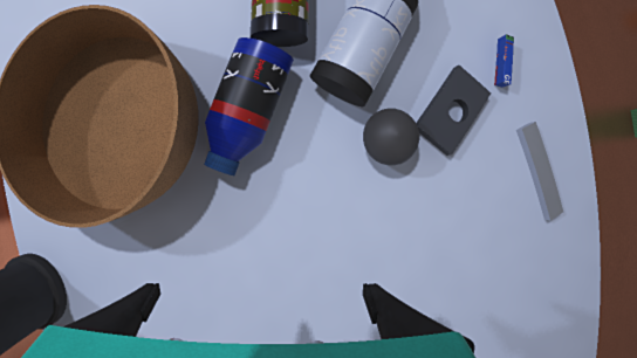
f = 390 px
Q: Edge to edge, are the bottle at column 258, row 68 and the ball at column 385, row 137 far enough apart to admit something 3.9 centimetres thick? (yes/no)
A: yes
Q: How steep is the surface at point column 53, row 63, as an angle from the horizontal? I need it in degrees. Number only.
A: 86
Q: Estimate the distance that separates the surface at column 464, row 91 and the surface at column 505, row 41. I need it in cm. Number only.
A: 7.8
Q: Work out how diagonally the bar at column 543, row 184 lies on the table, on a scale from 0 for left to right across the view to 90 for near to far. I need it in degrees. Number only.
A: 67
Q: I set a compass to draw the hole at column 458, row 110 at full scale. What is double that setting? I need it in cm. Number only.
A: 2.3
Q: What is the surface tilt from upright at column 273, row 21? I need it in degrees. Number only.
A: 81
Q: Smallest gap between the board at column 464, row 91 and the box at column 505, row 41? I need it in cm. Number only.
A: 1.7
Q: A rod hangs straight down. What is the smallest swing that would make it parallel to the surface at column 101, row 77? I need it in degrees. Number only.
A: 90
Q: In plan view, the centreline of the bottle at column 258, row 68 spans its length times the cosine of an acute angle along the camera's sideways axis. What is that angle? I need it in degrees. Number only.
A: 69
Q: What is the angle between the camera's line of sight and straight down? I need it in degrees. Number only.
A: 5
